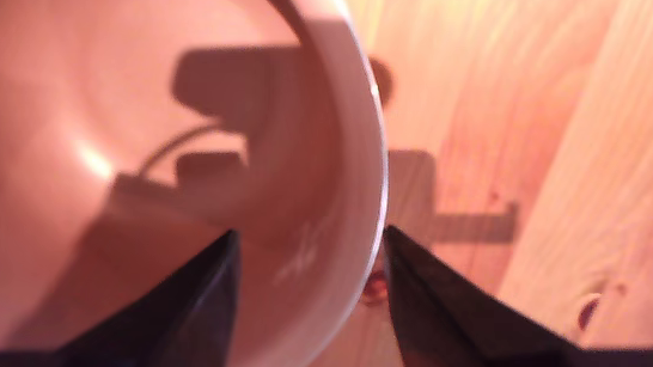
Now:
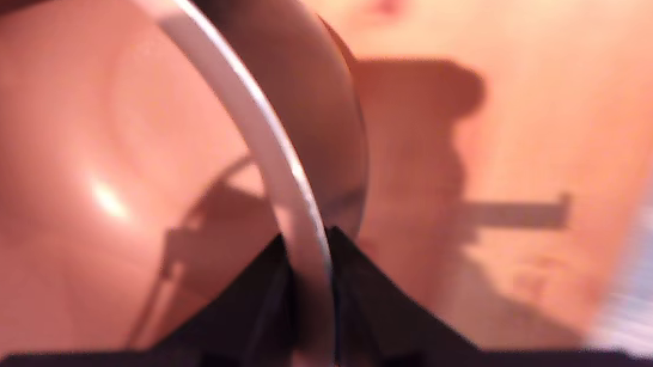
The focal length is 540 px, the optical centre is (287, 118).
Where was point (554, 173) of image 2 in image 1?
[624, 178]
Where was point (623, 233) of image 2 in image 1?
out of view
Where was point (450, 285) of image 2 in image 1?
hidden
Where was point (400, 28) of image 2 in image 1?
out of view
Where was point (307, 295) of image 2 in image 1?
moved
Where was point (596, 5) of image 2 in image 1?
out of view
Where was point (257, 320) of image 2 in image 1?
on the gripper
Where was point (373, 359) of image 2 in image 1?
on the gripper
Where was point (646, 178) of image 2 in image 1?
out of view
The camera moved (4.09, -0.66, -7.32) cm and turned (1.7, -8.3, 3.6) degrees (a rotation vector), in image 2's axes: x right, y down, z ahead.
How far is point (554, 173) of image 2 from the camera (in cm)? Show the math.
In image 1: (624, 178)
Lens distortion: small
Corrected for the turn = (624, 178) rotated by (-1.7, 8.3, -3.6) degrees = (750, 176)
Parallax in x = 750 - 554 = 196 px
Pixels from centre = 750 - 287 = 463 px
Depth = (focal length * move right - pixels from centre * move ahead) / parallax = (540 * 4.09 - 463 * (-7.32)) / 196 = (2208.6 - (-3389.16)) / 196 = 5597.76 / 196 = 28.6 cm
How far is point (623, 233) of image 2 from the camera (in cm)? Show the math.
In image 1: out of view, so can't triangulate
Estimated depth ≈ 28.5 cm
